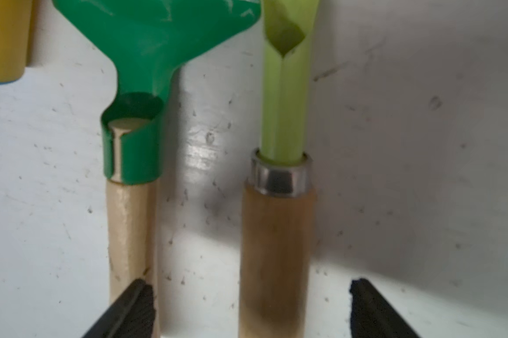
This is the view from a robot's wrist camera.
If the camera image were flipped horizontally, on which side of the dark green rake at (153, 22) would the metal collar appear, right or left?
Left
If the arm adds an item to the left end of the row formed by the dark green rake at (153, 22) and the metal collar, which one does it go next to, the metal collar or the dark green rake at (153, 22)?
The dark green rake
